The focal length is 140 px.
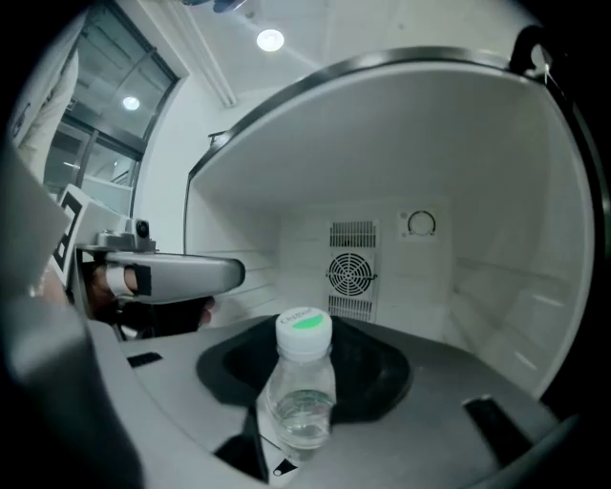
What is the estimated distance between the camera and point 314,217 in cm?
30.2

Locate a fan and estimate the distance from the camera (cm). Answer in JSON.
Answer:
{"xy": [350, 276], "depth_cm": 25.3}

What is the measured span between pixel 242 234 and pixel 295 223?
119 millimetres

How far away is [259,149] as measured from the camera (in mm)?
117

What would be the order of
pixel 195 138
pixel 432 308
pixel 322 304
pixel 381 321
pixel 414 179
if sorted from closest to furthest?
pixel 414 179 → pixel 432 308 → pixel 381 321 → pixel 322 304 → pixel 195 138

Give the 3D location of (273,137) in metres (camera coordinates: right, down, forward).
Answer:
(-0.030, -0.093, 0.102)

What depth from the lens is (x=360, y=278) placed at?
0.246m

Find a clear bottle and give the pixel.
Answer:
(304, 392)

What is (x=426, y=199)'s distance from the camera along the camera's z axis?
18.9cm

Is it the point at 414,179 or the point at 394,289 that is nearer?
the point at 414,179

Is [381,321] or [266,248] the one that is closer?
[381,321]

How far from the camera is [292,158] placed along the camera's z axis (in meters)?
0.133

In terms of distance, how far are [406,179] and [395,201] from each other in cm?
7.0

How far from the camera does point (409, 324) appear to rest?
20.3 cm

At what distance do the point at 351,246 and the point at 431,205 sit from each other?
155 millimetres

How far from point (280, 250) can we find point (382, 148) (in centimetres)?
29.4

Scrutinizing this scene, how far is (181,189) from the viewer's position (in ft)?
6.983

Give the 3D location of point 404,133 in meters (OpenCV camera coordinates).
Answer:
(0.075, -0.088, 0.082)

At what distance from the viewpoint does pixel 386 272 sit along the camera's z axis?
0.749 ft
